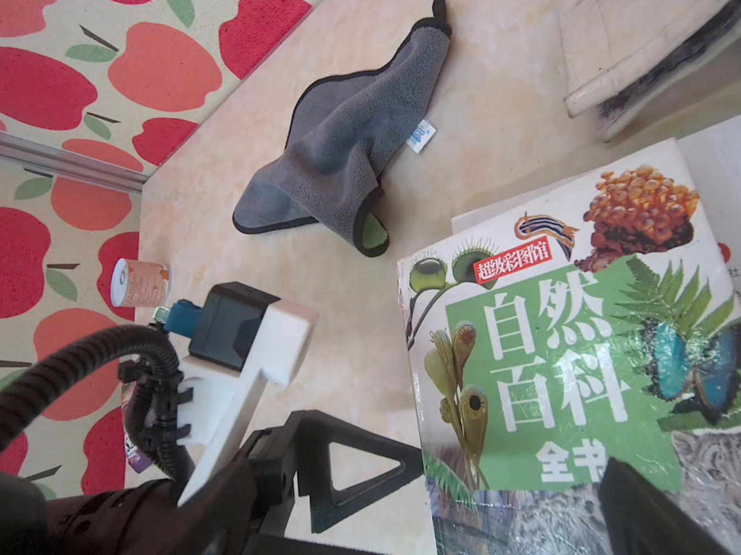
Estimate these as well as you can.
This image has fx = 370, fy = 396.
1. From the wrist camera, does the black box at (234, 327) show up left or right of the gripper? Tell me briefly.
Left, I think.
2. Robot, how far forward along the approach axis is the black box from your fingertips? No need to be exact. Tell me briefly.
Looks like 62 millimetres.
